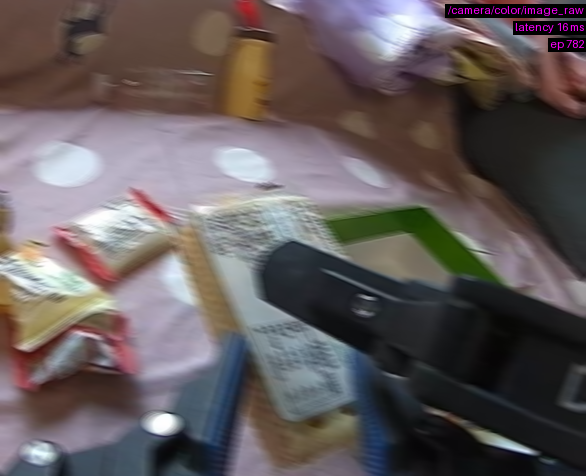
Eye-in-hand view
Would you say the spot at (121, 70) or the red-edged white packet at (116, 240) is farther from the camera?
spot at (121, 70)
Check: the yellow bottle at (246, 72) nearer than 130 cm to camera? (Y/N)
Y.
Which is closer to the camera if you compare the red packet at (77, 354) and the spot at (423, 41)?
red packet at (77, 354)
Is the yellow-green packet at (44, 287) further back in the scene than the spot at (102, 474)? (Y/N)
Y.
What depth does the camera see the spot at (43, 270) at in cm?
23.6
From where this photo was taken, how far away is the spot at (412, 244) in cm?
42.2
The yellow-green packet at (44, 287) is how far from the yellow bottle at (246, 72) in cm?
45.0
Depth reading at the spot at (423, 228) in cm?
41.0
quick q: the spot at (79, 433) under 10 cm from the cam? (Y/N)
N.
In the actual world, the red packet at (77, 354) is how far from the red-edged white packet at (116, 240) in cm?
11.6
